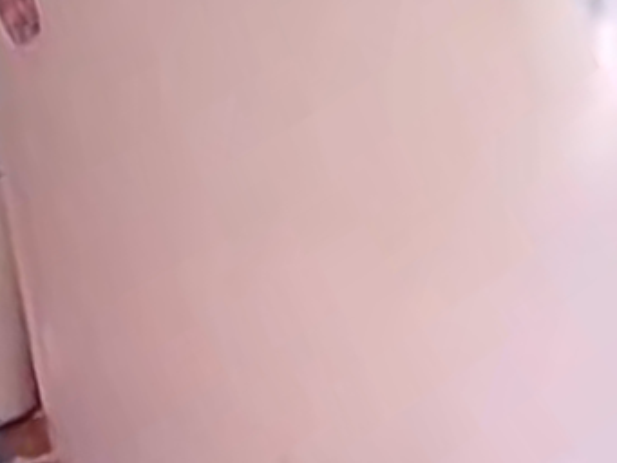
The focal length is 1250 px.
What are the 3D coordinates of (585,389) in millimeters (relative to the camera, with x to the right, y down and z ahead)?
(190, 109, 854)

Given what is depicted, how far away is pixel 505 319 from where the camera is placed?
856 mm

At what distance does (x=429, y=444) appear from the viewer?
925 mm

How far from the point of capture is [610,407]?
84.9 cm

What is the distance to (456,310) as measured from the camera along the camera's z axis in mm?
875

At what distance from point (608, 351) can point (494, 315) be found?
8.2cm

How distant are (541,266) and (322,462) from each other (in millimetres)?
268

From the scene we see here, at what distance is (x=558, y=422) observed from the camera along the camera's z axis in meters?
0.88

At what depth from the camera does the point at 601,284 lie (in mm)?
788

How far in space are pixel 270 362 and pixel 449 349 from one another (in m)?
0.15

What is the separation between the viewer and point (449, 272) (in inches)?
33.96

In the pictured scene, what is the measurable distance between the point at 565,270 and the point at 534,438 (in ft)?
0.51

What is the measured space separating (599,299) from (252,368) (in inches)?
11.79

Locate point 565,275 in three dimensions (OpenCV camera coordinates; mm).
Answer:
(165, 29, 804)

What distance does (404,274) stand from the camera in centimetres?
88.0

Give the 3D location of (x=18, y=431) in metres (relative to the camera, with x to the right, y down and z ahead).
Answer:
(-0.172, 0.119, 0.739)

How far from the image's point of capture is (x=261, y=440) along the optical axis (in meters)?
0.98

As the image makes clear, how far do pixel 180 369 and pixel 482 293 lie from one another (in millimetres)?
272
